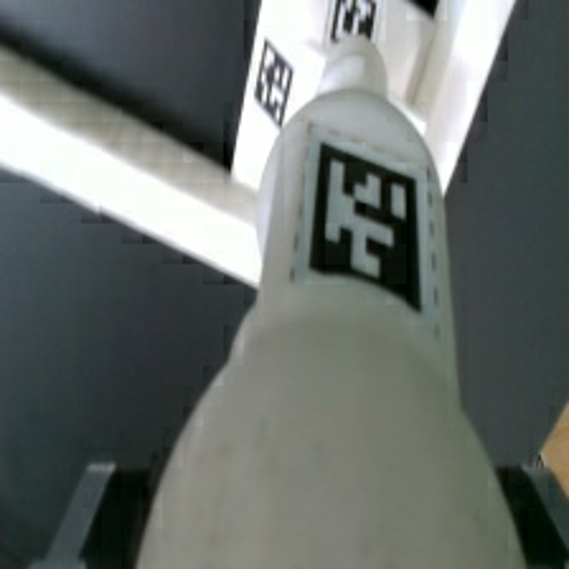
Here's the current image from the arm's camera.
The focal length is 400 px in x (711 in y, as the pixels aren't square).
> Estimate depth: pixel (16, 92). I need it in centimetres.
19.4 cm.
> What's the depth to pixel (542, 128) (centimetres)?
23.2 cm.
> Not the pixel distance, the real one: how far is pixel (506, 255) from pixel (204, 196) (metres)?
0.192 m.
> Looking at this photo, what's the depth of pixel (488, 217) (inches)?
9.9 in.
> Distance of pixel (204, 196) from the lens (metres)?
0.218 m.
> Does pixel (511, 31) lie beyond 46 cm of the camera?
No.
